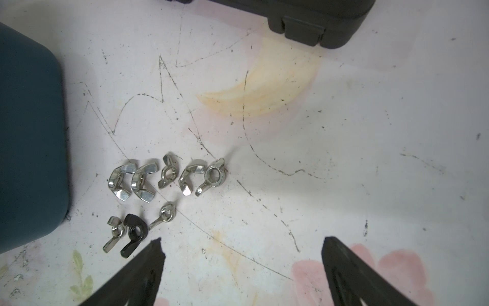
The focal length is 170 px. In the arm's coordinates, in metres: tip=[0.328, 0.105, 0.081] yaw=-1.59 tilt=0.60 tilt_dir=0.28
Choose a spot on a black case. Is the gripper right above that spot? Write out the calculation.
Black case: at (313, 21)
Going straight down, the gripper lands at: (257, 215)
Gap right in the image ≈ 0.046 m
Gap up in the image ≈ 0.140 m
Image right, in the arm's axes = (cos(yaw), sin(yaw)) = (cos(-1.59), sin(-1.59)) = (-0.019, -1.000)
Image up, in the arm's axes = (-sin(yaw), cos(yaw)) = (1.000, -0.019)
Move = gap right × image right + gap up × image up = 0.046 × (-0.019, -1.000) + 0.140 × (1.000, -0.019) = (0.139, -0.049) m
Target = tip + move = (0.328, 0.105) + (0.139, -0.049) = (0.467, 0.056) m
Distance to move = √(0.139² + (-0.049)²) = 0.147 m
Lined up (within 0.02 m)? 0.147 ≥ 0.02, so no
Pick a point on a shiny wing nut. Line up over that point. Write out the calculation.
Shiny wing nut: at (126, 169)
Going straight down, the gripper lands at: (257, 215)
Gap right in the image ≈ -0.140 m
Gap up in the image ≈ 0.039 m
Image right, in the arm's axes = (cos(yaw), sin(yaw)) = (cos(-1.59), sin(-1.59)) = (-0.019, -1.000)
Image up, in the arm's axes = (-sin(yaw), cos(yaw)) = (1.000, -0.019)
Move = gap right × image right + gap up × image up = -0.140 × (-0.019, -1.000) + 0.039 × (1.000, -0.019) = (0.042, 0.139) m
Target = tip + move = (0.328, 0.105) + (0.042, 0.139) = (0.370, 0.244) m
Distance to move = √(0.042² + 0.139²) = 0.145 m
Lined up to begin with (within 0.02 m)? 0.145 ≥ 0.02, so no
